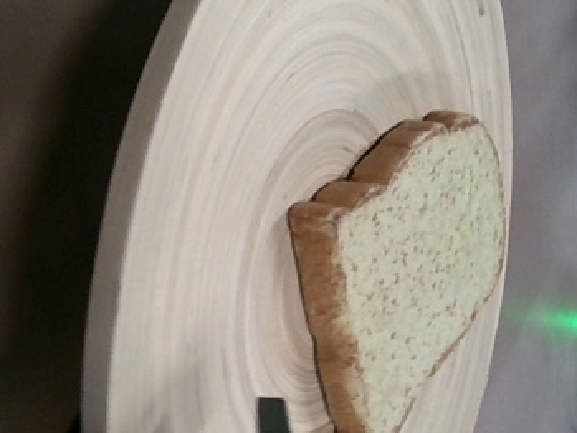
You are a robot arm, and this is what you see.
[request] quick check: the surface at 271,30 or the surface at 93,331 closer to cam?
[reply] The surface at 93,331.
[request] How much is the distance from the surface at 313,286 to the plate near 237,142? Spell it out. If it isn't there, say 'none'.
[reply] Three inches.
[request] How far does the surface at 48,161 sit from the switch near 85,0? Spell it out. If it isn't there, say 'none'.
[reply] none
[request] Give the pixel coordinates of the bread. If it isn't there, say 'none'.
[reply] 410,276
